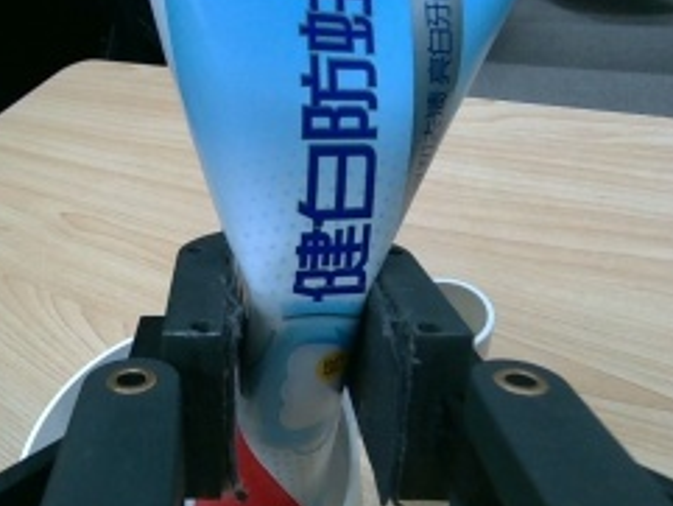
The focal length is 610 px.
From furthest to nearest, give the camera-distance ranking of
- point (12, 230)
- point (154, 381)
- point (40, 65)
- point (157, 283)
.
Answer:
point (40, 65) → point (12, 230) → point (157, 283) → point (154, 381)

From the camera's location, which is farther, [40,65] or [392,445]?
[40,65]

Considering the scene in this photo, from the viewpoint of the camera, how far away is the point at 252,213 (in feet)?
0.254

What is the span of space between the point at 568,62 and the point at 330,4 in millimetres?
1623

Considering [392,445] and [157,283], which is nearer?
[392,445]

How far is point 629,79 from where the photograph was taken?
145.5 centimetres

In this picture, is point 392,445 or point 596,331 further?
point 596,331

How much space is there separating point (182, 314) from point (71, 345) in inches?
9.04

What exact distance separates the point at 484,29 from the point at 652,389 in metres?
0.201

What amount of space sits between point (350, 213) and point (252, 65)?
0.022m

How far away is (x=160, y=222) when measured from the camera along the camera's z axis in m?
0.337

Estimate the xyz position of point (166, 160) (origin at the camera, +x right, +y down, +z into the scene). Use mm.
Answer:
(-111, -60, 384)

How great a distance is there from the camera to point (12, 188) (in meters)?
0.382

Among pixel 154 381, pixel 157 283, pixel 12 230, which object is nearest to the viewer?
pixel 154 381

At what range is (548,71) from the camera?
1.527 metres

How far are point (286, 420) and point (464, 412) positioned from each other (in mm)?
28

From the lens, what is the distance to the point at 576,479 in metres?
0.060

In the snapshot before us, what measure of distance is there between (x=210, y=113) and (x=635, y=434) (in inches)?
8.23

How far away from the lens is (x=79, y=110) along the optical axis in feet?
1.489

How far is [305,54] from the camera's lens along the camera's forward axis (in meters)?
0.071

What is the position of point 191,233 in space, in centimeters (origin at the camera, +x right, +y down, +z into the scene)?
(-8.0, -1.1, 32.8)

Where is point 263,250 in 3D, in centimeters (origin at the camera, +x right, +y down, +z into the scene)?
(-1.0, 0.0, 8.0)

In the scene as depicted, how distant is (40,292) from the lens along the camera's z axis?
305mm
